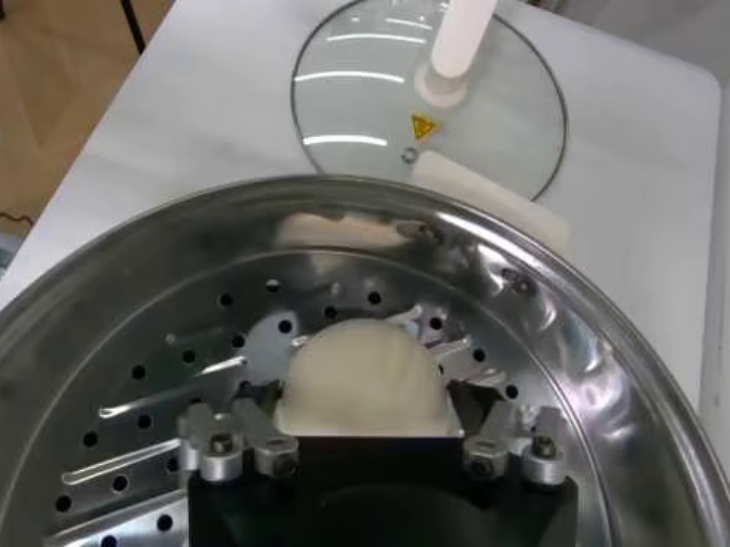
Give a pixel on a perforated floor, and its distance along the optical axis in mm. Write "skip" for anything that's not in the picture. (161, 402), 228 mm
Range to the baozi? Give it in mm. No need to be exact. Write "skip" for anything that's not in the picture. 233 mm
